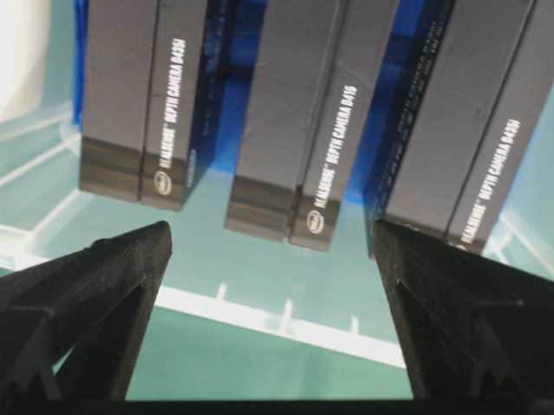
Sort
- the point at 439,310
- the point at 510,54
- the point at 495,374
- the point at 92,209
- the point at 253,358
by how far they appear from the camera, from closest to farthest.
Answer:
the point at 495,374
the point at 439,310
the point at 510,54
the point at 92,209
the point at 253,358

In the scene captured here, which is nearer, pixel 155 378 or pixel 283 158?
pixel 283 158

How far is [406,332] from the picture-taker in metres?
0.131

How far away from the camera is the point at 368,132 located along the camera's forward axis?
0.345 meters

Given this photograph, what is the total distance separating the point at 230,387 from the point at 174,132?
0.266m

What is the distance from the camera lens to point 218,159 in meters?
0.362

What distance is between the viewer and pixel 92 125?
0.269m

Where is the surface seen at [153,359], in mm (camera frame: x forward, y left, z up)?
(457, 101, -124)

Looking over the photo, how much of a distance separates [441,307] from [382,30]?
16.3 cm

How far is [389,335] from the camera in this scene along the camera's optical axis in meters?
0.252

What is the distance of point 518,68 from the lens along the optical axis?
242 millimetres

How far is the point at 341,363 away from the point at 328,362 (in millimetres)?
10

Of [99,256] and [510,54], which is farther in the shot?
[510,54]

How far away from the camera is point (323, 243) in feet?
0.916

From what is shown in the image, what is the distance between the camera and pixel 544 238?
1.003 feet

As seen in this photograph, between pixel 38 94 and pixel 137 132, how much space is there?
0.270 feet

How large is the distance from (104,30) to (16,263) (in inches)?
4.45

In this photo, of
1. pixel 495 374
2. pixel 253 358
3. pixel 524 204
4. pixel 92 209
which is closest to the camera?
pixel 495 374

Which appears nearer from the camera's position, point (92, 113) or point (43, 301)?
point (43, 301)

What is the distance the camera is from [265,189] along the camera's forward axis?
27.2cm

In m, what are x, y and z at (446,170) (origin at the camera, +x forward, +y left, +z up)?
(0.260, -0.078, 0.017)

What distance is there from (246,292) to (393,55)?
16.7 cm

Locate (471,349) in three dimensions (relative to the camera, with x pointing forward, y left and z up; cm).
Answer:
(9.9, -3.4, -2.5)
